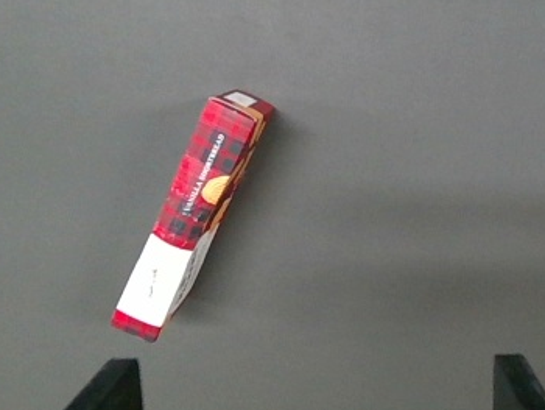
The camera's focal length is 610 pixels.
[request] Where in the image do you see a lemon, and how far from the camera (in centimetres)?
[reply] No lemon in this image
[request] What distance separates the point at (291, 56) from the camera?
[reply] Roughly 54.9 cm
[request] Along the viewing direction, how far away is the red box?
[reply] Roughly 49.9 cm
